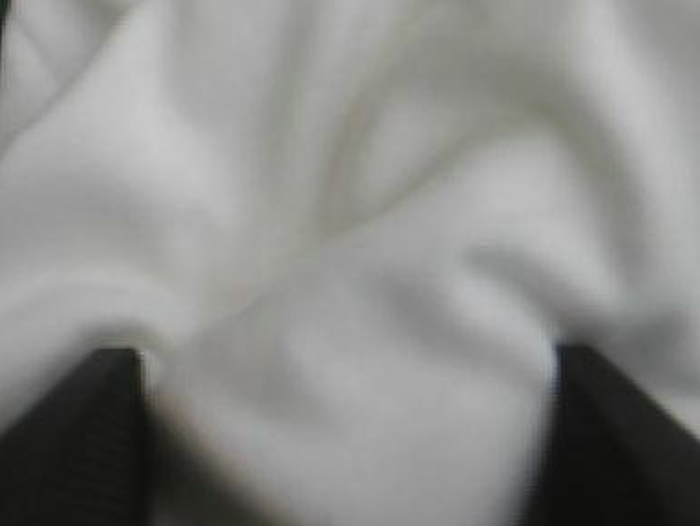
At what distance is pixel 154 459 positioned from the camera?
0.398 feet

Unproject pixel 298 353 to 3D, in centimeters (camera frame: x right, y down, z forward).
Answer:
(-0.6, 1.1, 11.5)

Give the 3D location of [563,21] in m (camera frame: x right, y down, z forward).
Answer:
(0.030, -0.034, 0.124)

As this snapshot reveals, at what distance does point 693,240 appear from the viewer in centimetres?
12.1

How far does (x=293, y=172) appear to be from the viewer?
13.0cm

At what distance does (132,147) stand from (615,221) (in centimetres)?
6.8

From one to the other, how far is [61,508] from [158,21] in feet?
0.245

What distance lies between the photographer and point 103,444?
10.2 cm

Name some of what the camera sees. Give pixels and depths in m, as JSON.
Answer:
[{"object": "T-shirt", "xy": [404, 110], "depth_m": 0.129}]

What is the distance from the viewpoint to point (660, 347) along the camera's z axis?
0.122m

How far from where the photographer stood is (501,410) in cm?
11.6

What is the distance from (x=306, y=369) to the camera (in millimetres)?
114

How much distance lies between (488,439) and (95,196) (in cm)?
6.2

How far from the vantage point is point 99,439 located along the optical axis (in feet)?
0.330
